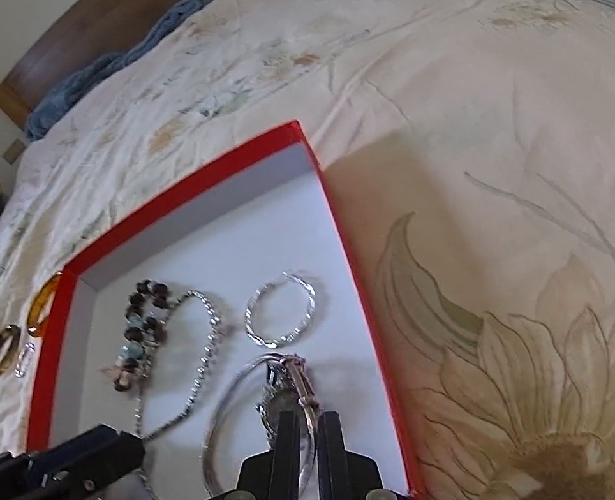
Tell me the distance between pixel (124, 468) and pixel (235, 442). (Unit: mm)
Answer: 57 mm
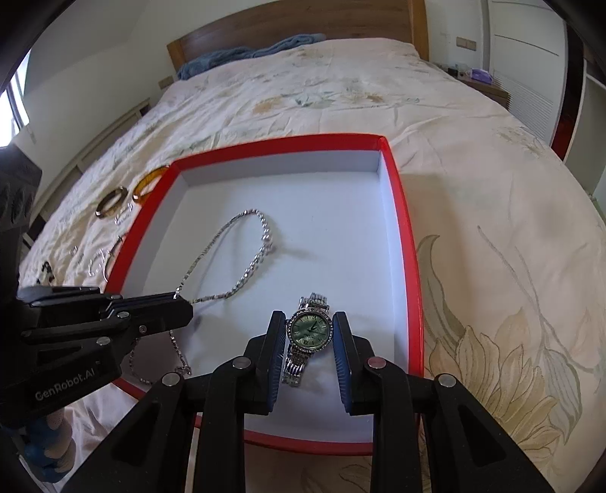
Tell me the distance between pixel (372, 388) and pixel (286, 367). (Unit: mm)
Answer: 58 mm
